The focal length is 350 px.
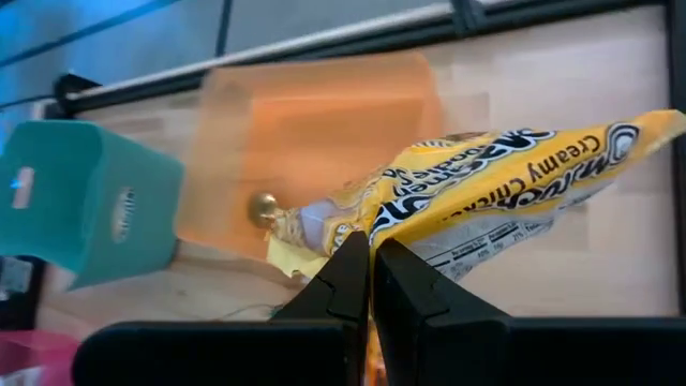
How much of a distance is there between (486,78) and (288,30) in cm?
145.1

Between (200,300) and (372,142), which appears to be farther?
(200,300)

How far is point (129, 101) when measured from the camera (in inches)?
22.57

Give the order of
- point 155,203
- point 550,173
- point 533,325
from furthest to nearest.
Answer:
point 155,203
point 550,173
point 533,325

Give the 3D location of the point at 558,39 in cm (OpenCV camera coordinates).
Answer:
(17.7, -12.3, 28.1)

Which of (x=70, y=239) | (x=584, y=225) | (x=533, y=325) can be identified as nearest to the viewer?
(x=533, y=325)

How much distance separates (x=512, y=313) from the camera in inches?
10.63

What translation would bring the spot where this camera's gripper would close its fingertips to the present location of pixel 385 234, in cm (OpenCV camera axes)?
(0.2, -0.6, -1.1)

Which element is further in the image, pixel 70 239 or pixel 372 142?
pixel 70 239

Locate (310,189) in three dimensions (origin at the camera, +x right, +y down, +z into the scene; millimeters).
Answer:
(-33, -2, 378)

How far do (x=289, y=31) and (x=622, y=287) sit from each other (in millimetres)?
1597

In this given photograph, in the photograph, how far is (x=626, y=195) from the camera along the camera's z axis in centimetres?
24.7

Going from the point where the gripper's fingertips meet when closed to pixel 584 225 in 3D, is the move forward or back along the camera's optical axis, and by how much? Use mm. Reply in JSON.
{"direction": "forward", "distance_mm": 147}

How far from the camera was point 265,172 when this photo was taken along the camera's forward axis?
412mm

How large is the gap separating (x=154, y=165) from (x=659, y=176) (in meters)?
0.47

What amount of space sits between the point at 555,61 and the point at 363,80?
17.0 cm

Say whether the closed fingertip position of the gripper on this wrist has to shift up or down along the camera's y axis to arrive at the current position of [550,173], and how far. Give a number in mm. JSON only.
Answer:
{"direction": "up", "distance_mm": 24}

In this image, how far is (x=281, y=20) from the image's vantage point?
5.248 ft

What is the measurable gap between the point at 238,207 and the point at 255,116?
11.4cm

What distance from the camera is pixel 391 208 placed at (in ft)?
0.35

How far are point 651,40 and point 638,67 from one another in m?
0.02

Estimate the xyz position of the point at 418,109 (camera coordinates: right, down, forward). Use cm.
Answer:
(7.4, -7.7, 33.3)

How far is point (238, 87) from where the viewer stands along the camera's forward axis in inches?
16.12

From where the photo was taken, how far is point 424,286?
7.0 cm

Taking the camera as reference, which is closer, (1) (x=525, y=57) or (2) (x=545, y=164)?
(2) (x=545, y=164)

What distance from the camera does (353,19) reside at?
1.40 m

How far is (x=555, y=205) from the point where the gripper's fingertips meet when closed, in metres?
0.06
